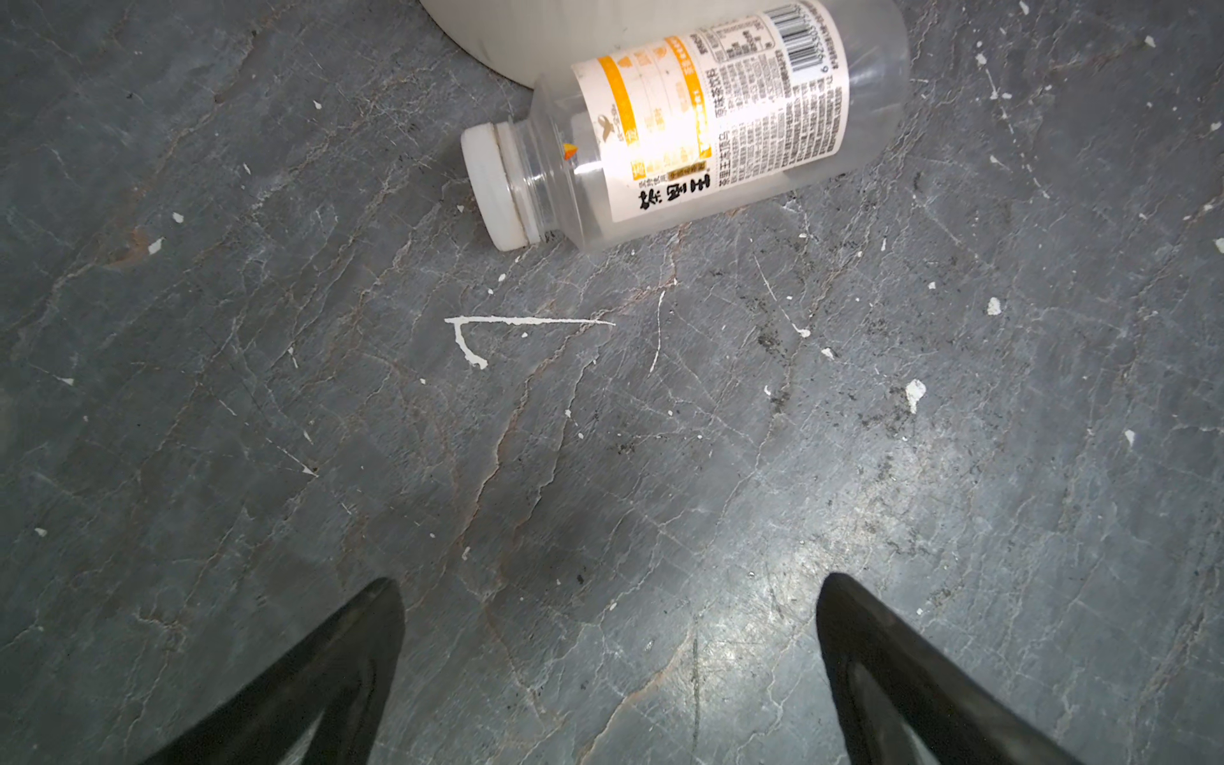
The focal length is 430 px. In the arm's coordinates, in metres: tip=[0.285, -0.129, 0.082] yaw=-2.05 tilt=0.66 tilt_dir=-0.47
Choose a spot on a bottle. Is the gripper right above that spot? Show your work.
Bottle: pixel (677, 129)
Spot straight below the gripper: (609, 543)
Gap right in the image ≈ 0.023 m
Gap up in the image ≈ 0.123 m
Image right, in the arm's axes = (cos(yaw), sin(yaw)) = (cos(-2.05), sin(-2.05)) = (-0.461, -0.887)
Image up, in the arm's axes = (-sin(yaw), cos(yaw)) = (0.887, -0.461)
Move = gap right × image right + gap up × image up = 0.023 × (-0.461, -0.887) + 0.123 × (0.887, -0.461) = (0.098, -0.077) m
New position = tip + move = (0.285, -0.129) + (0.098, -0.077) = (0.383, -0.206) m
Length of the move = √(0.098² + (-0.077)²) = 0.125 m
Lined up (within 0.02 m)? 0.125 ≥ 0.02, so no
